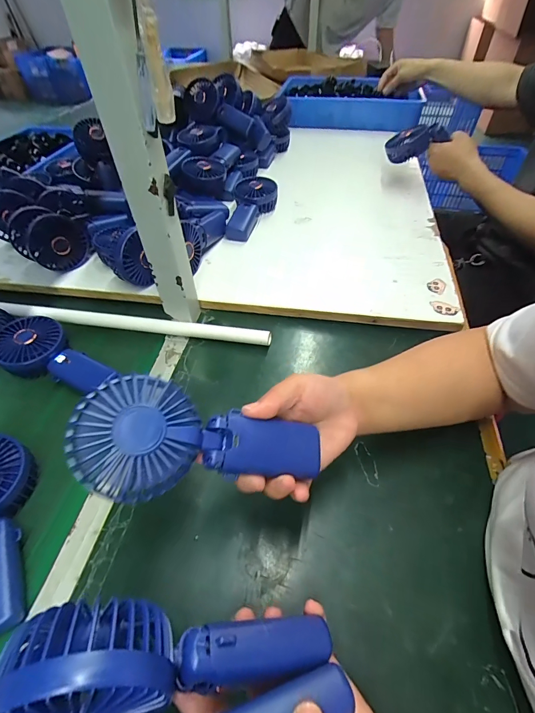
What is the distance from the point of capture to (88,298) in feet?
1.820

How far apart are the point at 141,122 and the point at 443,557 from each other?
1.600 feet

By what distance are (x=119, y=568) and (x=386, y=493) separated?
270mm

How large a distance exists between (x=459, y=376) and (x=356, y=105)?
3.181 feet

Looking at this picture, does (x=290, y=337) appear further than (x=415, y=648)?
Yes

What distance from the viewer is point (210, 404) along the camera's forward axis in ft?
1.386

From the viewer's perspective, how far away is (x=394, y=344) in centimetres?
49.9

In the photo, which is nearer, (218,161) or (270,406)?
(270,406)

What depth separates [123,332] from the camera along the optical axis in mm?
511

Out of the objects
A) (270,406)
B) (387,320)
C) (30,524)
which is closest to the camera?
(270,406)

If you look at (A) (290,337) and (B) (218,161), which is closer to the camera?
(A) (290,337)

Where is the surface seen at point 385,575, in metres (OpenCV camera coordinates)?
(0.108, 0.200, 0.311)

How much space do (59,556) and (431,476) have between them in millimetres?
387

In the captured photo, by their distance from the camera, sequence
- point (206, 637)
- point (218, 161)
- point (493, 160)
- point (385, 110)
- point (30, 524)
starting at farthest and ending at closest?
point (493, 160) > point (385, 110) > point (218, 161) > point (30, 524) > point (206, 637)

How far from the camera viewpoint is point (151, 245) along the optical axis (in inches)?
15.86

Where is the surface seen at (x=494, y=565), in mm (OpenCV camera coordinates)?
(198, 183, 297)

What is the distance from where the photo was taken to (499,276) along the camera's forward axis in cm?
76.8

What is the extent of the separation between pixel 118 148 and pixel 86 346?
0.293m

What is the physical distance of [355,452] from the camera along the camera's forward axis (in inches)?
15.19

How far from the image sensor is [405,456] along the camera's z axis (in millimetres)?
386

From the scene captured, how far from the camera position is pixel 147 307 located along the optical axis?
530 mm

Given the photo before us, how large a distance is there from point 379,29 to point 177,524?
2816 millimetres

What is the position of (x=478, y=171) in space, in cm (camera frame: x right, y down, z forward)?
(40.7, -35.9, 65.8)
